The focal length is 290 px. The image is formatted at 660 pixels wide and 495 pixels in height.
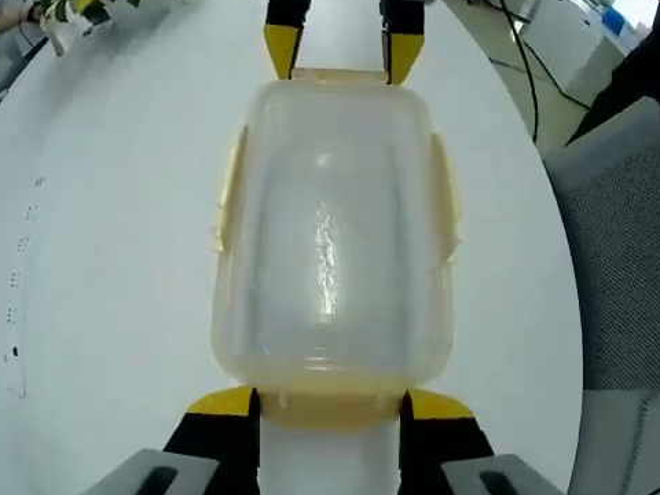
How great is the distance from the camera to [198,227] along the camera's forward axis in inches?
8.15

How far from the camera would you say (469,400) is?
17.2cm

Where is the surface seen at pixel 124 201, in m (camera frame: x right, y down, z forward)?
(-0.185, -0.043, 0.213)

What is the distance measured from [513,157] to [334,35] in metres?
0.259

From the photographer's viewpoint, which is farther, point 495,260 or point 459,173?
point 459,173

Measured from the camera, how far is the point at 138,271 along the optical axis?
19.4 cm

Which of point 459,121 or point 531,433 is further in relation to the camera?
point 459,121

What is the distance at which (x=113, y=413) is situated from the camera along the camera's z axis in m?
0.155

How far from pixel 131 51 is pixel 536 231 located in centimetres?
59.3

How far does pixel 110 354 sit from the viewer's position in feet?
0.560

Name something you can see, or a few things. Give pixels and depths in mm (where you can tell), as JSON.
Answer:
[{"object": "clear plastic container", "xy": [330, 238]}, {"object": "grey mesh chair", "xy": [646, 259]}, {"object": "round white table", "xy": [90, 259], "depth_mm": 195}]

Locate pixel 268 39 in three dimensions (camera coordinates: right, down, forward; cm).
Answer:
(-3.6, -12.1, 13.5)

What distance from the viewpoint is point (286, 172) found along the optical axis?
18.1 centimetres

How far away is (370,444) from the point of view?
0.530ft

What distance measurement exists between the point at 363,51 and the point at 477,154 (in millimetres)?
180

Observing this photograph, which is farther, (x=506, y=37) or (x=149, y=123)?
(x=506, y=37)

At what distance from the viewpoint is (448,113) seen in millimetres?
258

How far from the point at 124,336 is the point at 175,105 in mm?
231
